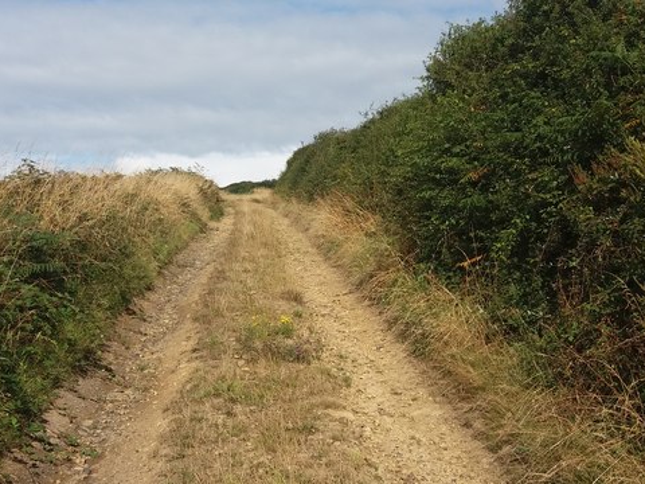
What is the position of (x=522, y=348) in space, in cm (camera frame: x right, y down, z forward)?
(188, 101, 609)

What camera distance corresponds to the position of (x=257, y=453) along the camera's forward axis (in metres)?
5.04

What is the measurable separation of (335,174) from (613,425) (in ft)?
58.6

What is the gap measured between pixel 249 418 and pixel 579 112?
437 cm

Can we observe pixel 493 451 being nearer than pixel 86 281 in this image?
Yes

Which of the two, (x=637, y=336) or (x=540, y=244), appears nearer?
(x=637, y=336)

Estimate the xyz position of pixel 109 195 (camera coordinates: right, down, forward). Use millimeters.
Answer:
(-3941, -858, 11913)

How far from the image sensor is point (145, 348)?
8.59 m

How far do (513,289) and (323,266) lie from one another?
7.24m

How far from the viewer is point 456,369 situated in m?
6.61

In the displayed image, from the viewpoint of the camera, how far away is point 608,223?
17.6 feet

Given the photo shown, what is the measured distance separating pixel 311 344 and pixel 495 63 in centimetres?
661

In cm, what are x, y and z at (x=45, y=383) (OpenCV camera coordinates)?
(-264, 135, 612)

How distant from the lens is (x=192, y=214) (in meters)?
22.4

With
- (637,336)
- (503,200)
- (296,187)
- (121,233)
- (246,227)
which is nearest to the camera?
(637,336)

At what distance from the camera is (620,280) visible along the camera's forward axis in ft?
16.4

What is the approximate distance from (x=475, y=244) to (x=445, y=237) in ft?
2.62

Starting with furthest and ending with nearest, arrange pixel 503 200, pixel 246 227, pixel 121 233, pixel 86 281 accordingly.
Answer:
pixel 246 227
pixel 121 233
pixel 86 281
pixel 503 200

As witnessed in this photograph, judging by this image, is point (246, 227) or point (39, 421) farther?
point (246, 227)

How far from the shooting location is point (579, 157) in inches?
249

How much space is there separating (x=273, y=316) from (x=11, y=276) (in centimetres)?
345

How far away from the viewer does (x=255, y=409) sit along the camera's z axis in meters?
5.89

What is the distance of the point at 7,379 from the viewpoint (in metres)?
5.50
